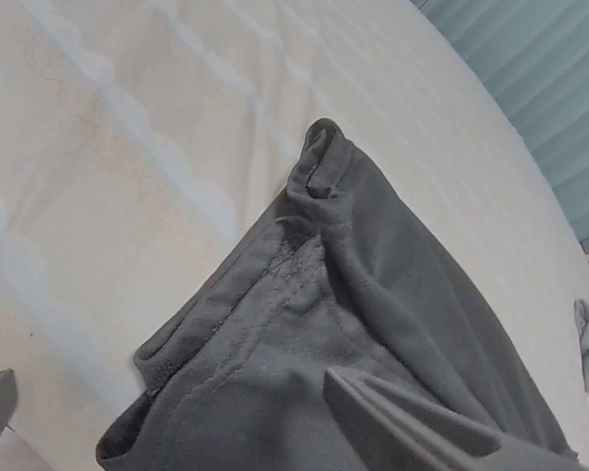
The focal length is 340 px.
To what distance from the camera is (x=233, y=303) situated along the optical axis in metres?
0.123

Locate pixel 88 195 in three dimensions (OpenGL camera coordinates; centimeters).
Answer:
(-7.2, 1.4, -10.6)

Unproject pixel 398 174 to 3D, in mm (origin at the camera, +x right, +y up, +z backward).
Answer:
(84, 47, -283)

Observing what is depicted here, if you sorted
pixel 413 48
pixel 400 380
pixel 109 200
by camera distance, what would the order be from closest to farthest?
pixel 109 200 → pixel 400 380 → pixel 413 48

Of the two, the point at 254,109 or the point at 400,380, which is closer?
the point at 400,380

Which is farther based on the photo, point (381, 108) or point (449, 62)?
point (449, 62)

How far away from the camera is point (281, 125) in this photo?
0.680 ft

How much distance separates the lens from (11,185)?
8.9 centimetres

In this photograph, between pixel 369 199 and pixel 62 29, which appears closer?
pixel 62 29

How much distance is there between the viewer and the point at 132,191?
0.119 m

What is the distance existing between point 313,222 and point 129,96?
4.03 inches

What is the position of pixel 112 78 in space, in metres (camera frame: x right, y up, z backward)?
(-0.080, 0.073, -0.133)

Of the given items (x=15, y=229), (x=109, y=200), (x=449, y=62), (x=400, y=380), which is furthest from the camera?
(x=449, y=62)

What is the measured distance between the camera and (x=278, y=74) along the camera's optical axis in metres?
0.232

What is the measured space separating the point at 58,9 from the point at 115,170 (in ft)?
0.348

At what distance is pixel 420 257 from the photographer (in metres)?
0.211

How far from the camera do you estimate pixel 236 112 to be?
0.183 m

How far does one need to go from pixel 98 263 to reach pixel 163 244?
26 millimetres

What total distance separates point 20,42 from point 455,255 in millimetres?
332

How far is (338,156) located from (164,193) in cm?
10.7

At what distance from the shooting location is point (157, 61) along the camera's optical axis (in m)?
0.158

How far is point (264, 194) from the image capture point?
0.170 meters

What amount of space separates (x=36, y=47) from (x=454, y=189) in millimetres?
375
